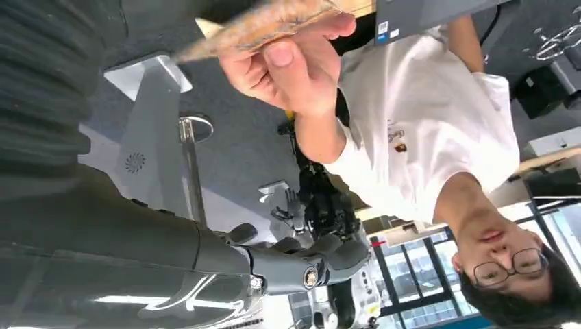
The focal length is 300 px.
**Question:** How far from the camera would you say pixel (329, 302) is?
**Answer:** Its depth is about 1.730 meters.

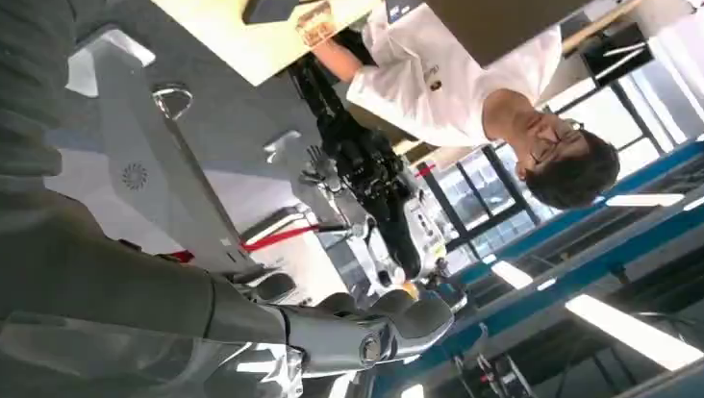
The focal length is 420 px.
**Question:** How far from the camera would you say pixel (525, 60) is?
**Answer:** Its depth is about 1.124 meters.

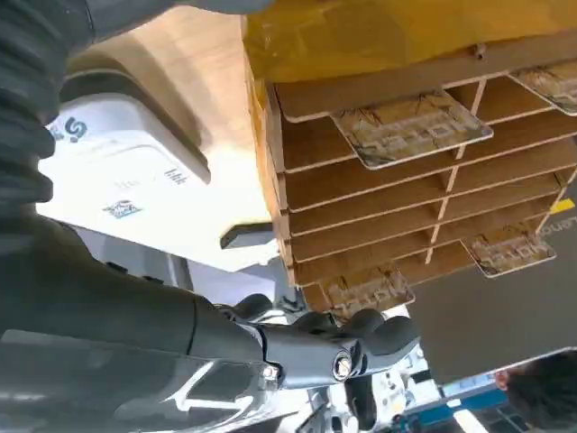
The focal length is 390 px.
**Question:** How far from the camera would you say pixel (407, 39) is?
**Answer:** Its depth is about 0.170 meters.

